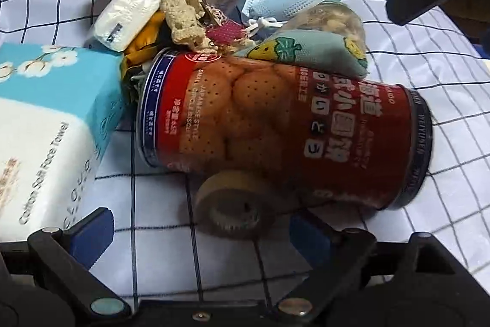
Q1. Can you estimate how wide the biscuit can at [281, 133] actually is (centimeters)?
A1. 6.0 cm

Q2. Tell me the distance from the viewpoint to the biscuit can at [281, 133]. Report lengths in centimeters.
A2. 14.2 cm

